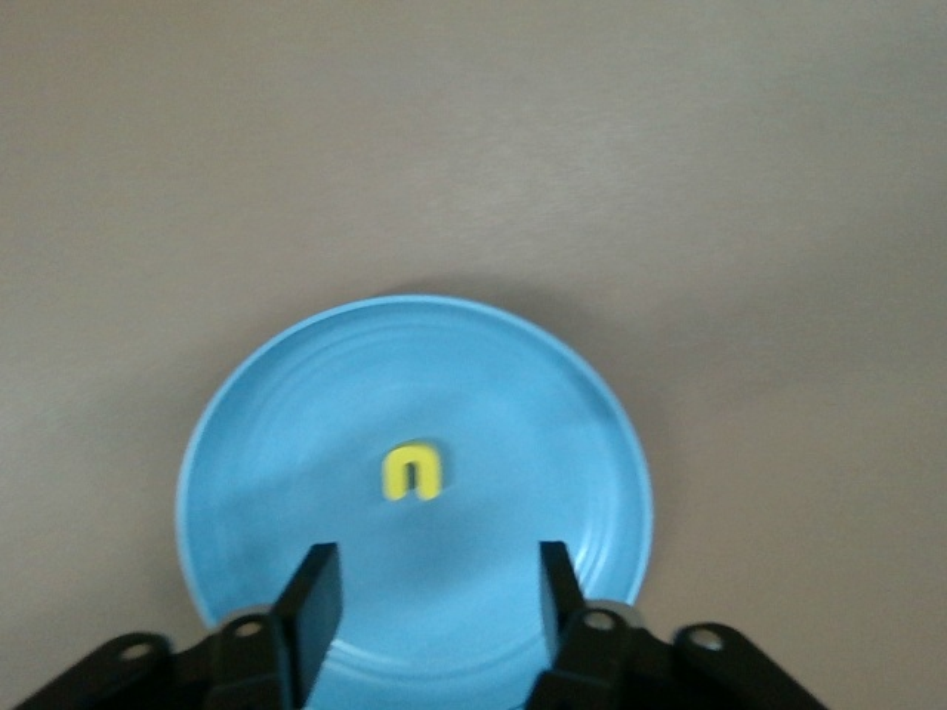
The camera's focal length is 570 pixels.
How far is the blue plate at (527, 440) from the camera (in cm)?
23.7
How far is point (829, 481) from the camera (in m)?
0.267
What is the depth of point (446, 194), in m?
0.245
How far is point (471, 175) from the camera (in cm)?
24.4
